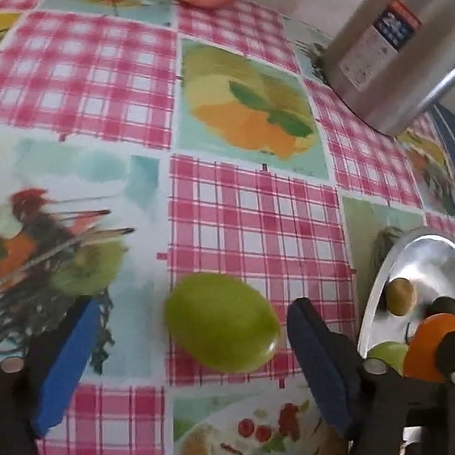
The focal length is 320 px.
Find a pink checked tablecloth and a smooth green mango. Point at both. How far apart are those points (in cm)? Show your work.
Pink checked tablecloth: pixel (80, 76), depth ≈ 18.7 cm
Smooth green mango: pixel (220, 321), depth ≈ 11.8 cm
Gap in the image plane ≈ 15.4 cm
Depth gap = 18.7 - 11.8 = 6.9 cm
Distance = √(gap in the image plane² + depth gap²) = √(15.4² + 6.9²) = 16.9 cm
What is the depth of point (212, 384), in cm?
13.8
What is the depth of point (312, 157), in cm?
22.3
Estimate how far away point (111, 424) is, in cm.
11.7
